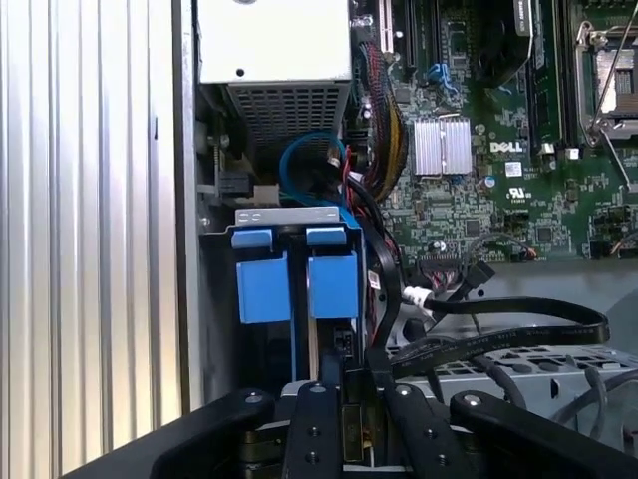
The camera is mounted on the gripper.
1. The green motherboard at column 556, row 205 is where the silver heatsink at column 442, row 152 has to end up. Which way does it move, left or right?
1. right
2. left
1
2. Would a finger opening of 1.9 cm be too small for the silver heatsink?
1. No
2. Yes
2
